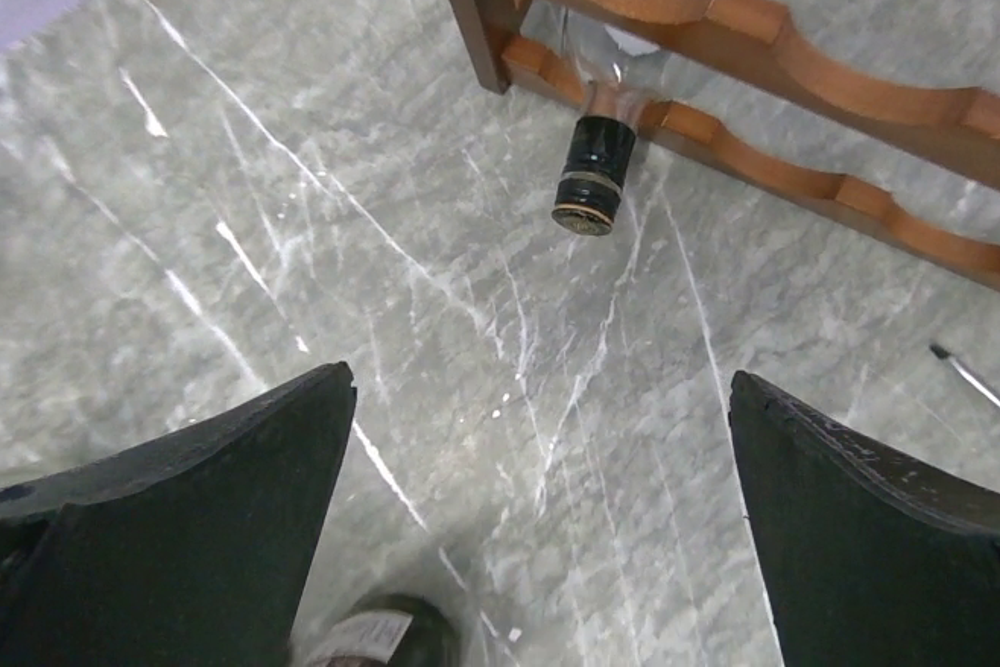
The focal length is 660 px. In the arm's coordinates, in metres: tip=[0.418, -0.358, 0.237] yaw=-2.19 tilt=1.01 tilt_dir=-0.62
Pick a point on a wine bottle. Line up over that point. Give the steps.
Wine bottle: at (395, 632)
Going straight down, the gripper lands at: (555, 384)
Gap right in the image ≈ -0.072 m
Gap up in the image ≈ -0.116 m
Image right, in the arm's axes = (cos(yaw), sin(yaw)) = (cos(-2.19), sin(-2.19)) = (-0.580, -0.814)
Image up, in the arm's axes = (-sin(yaw), cos(yaw)) = (0.814, -0.580)
Move = gap right × image right + gap up × image up = -0.072 × (-0.580, -0.814) + (-0.116) × (0.814, -0.580) = (-0.053, 0.126) m
Target = tip + move = (0.418, -0.358) + (-0.053, 0.126) = (0.365, -0.232) m
Distance to move = √((-0.053)² + 0.126²) = 0.137 m
Lined up to begin with (within 0.02 m)? 0.137 ≥ 0.02, so no
